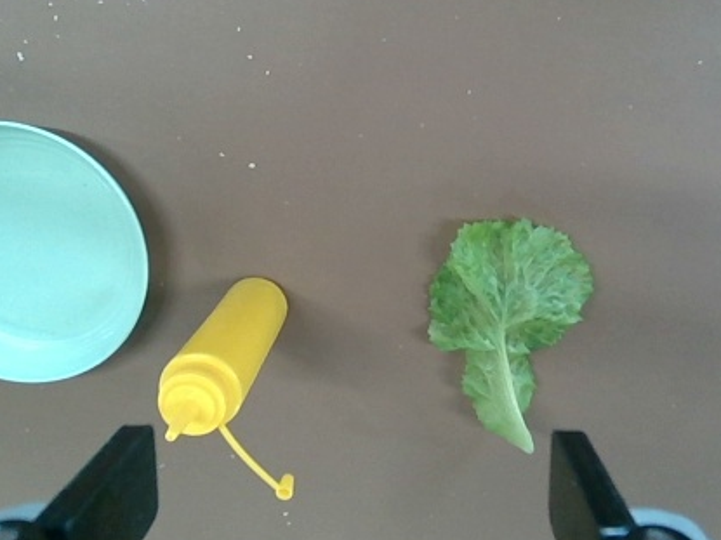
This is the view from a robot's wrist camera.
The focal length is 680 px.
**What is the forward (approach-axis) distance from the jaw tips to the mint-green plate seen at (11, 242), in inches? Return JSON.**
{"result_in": 13.3}

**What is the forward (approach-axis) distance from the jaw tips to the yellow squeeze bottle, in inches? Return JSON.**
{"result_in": 7.3}

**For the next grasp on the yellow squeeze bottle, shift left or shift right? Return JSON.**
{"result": "left"}

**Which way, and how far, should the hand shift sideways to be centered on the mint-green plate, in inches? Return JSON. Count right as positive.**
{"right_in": -11.0}

